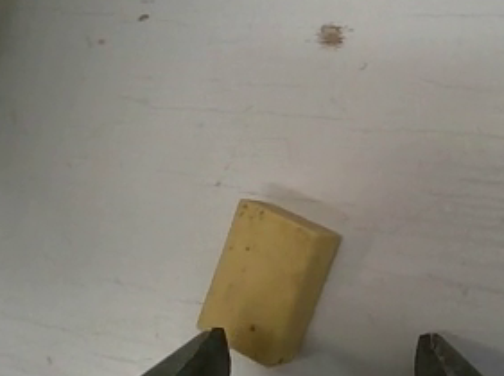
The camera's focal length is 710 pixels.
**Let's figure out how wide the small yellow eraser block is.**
Roughly 0.025 m.

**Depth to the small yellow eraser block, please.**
The small yellow eraser block sits about 0.156 m away.

